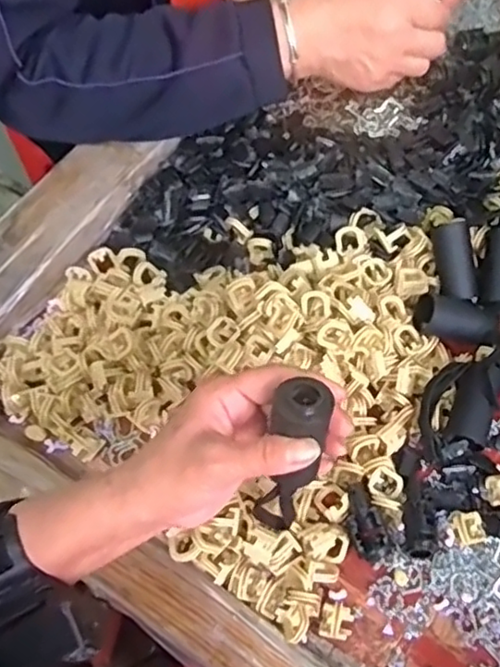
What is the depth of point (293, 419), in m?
0.343
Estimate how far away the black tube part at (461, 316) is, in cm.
47.7
